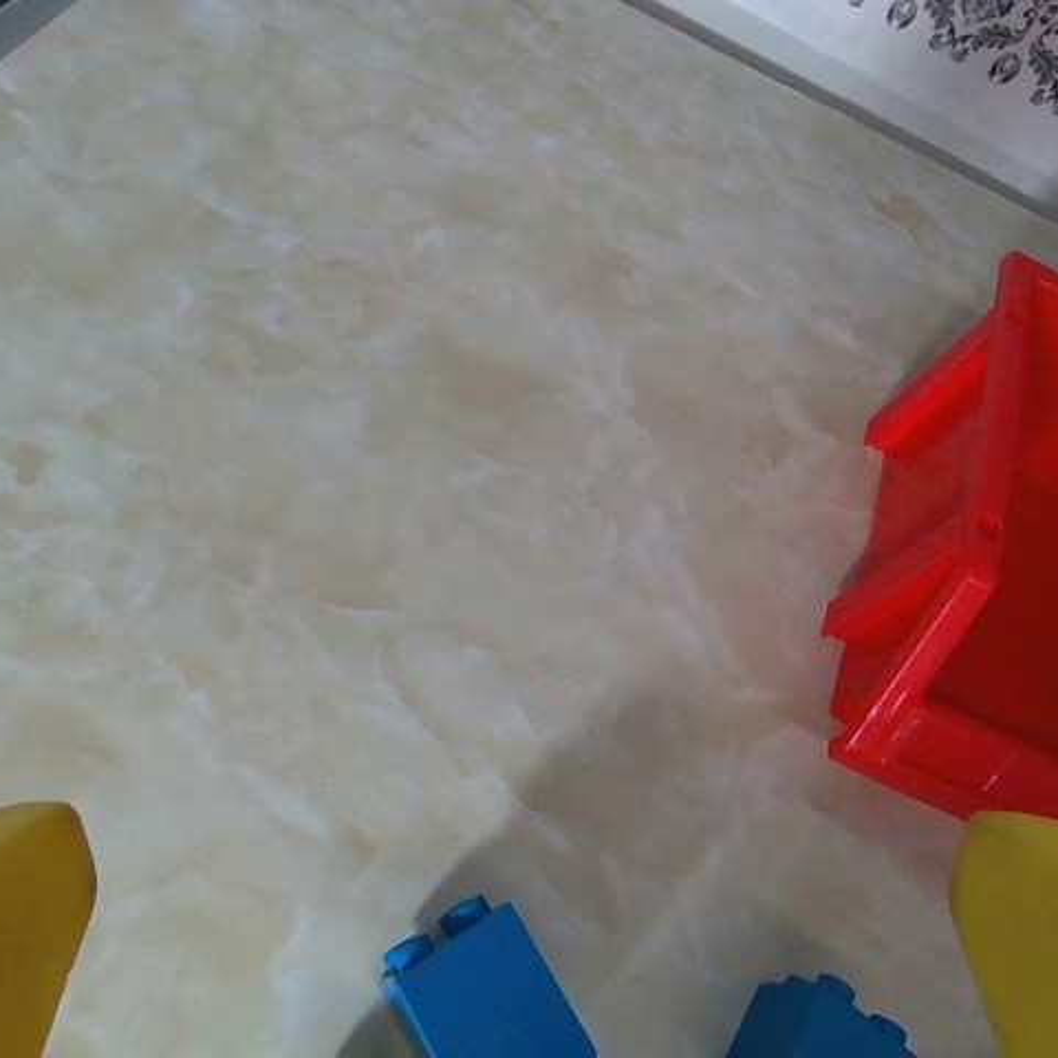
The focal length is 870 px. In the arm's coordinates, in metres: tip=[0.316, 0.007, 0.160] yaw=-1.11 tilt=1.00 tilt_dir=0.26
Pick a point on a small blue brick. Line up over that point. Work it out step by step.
Small blue brick: pixel (477, 992)
Going straight down, the gripper lands at: (343, 950)
Error right in the image ≈ 0.027 m
Error up in the image ≈ -0.010 m
Image right, in the arm's axes = (cos(yaw), sin(yaw)) = (cos(-1.11), sin(-1.11)) = (0.445, -0.896)
Image up, in the arm's axes = (-sin(yaw), cos(yaw)) = (0.896, 0.445)
Move = error right × image right + error up × image up = 0.027 × (0.445, -0.896) + (-0.010) × (0.896, 0.445) = (0.003, -0.029) m
New position = tip + move = (0.316, 0.007) + (0.003, -0.029) = (0.319, -0.022) m
Length of the move = √(0.003² + (-0.029)²) = 0.029 m
Already lined up (within 0.02 m)? 0.029 ≥ 0.02, so no
